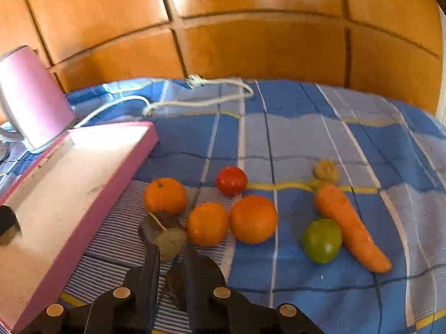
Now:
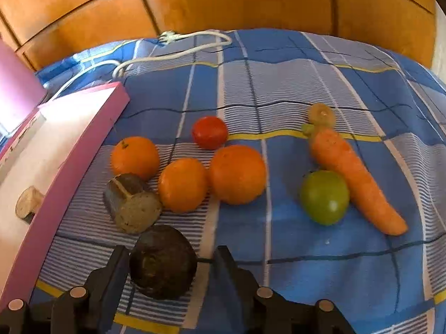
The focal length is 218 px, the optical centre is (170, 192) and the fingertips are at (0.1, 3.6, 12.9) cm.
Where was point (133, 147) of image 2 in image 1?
[167, 187]
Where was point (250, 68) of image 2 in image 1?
[268, 122]
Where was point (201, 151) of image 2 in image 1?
[223, 196]
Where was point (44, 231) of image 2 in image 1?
[76, 249]
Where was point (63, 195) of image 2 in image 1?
[96, 220]
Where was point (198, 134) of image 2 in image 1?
[221, 181]
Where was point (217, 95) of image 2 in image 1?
[238, 146]
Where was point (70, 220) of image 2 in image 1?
[100, 243]
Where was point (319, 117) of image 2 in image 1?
[324, 173]
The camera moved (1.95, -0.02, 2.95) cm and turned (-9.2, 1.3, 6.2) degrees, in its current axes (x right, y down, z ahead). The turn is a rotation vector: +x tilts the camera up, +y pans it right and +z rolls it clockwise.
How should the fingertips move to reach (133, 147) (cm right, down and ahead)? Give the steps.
In image 1: (167, 187)
Lens distortion: small
Corrected for the turn = (167, 187) rotated by (9.2, -1.3, -6.2) degrees = (160, 152)
Disparity in x = 160 - 133 = 27 px
Pixels from centre = 160 - 170 = -10 px
Depth = (focal length * move right - pixels from centre * move ahead) / disparity = (218 * 1.95 - (-10) * 2.95) / 27 = (425.1 - (-29.5)) / 27 = 454.6 / 27 = 16.8 cm
Right of the camera = (x - centre x) * depth / focal length = (133 - 170) * 16.8 / 218 = -2.9 cm
Down from the camera = (y - centre y) * depth / focal length = (147 - 192) * 16.8 / 218 = -3.5 cm
From the fingertips = (right, down, depth) - fingertips = (-2.9, -3.5, 16.8) - (0.1, 3.6, 12.9) = (-3.0, -7.1, 3.9) cm
Between the fingers? no
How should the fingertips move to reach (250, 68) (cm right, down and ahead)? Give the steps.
In image 1: (268, 122)
Lens distortion: too large to triangulate
Depth: about 23.8 cm
Right of the camera: about 10.5 cm
Down from the camera: about -16.2 cm
From the fingertips = (right, down, depth) - fingertips = (10.5, -16.2, 23.8) - (0.1, 3.6, 12.9) = (10.4, -19.8, 10.9) cm
Between the fingers? no
